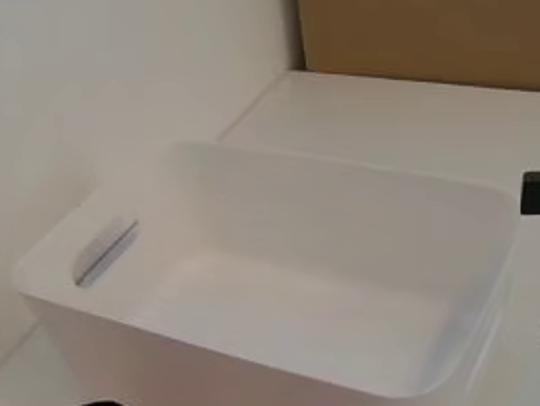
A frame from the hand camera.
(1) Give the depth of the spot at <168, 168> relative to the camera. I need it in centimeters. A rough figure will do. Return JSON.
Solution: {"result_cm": 62}
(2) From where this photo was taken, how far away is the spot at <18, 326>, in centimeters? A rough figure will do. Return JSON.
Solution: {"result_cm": 62}
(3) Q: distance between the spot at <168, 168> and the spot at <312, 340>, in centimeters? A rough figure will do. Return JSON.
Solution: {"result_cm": 18}
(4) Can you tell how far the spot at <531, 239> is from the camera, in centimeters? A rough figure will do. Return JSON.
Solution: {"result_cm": 63}
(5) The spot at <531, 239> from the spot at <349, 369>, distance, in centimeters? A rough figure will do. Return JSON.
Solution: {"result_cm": 20}
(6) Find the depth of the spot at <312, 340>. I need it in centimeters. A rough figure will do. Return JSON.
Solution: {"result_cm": 57}
